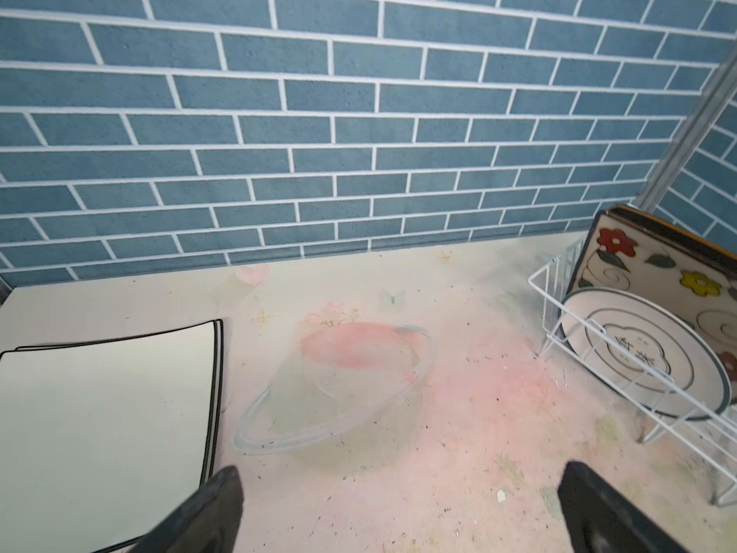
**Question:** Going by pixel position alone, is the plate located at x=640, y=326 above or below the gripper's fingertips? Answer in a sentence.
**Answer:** In the photo, the plate located at x=640, y=326 is above the gripper's fingertips.

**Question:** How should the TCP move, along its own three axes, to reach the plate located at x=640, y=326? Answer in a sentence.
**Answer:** In the end effector's own frame, reaching the plate located at x=640, y=326 takes a move of 269 millimeters right, 106 millimeters down and 239 millimeters forward.

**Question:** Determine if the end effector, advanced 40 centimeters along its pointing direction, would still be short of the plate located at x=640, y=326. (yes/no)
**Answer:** no

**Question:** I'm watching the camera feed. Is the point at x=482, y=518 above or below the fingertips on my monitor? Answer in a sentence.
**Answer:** In the photo, the point at x=482, y=518 is below the fingertips.

